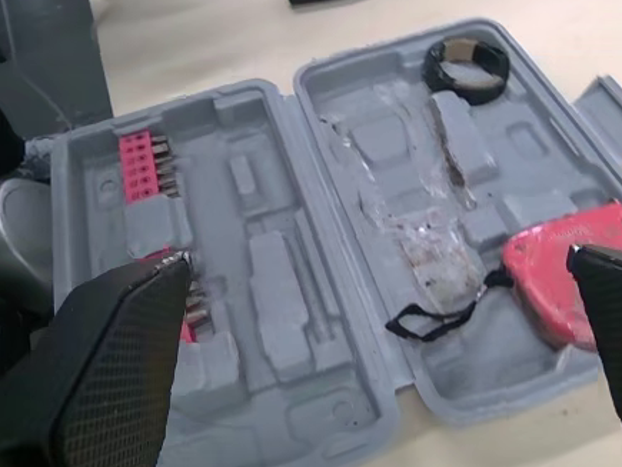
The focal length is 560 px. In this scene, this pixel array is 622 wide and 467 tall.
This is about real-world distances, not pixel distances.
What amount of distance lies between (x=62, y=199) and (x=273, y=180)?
10.0cm

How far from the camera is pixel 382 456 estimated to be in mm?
205

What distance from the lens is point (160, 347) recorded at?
8.5 centimetres

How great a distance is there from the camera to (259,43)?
0.352m

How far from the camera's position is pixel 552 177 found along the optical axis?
0.256 metres

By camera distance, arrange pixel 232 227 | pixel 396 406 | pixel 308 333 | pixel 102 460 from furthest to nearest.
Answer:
pixel 232 227 → pixel 308 333 → pixel 396 406 → pixel 102 460

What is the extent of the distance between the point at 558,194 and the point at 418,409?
0.369ft

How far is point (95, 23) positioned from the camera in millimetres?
378

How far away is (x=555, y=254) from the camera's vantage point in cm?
22.3

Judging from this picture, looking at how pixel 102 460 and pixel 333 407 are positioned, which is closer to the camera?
pixel 102 460

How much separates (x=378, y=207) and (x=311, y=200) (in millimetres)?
32

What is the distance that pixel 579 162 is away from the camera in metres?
0.255

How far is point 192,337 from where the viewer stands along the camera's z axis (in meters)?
0.226

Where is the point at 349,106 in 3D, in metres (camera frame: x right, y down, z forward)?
(0.021, -0.070, 0.306)

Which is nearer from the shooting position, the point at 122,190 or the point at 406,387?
the point at 406,387

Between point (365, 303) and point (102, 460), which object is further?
point (365, 303)

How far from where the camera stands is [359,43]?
0.343 metres

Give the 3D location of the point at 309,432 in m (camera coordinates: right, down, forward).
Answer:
(0.000, 0.072, 0.205)

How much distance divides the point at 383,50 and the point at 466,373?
0.180m

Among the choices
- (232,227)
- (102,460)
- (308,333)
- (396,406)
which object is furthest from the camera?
(232,227)

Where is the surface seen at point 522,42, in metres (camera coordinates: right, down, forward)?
(0.127, -0.115, 0.329)

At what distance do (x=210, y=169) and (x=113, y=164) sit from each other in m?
0.050

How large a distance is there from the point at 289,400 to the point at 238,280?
2.26 inches
